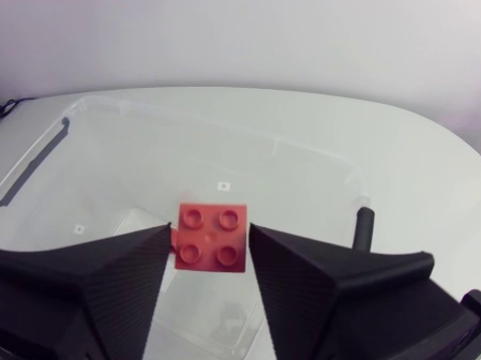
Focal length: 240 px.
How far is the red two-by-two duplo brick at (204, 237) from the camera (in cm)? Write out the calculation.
Real size ≈ 3.5 cm
Opposite edges: (176, 237), (245, 238)
Size in pixels = √((245 - 176)² + (238 - 237)²) = 69 px
Depth = focal length × real size / size in pixels = 240 × 3.5 / 69 = 12.2 cm
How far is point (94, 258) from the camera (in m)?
0.063
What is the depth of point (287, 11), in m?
0.380
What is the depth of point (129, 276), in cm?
7.2
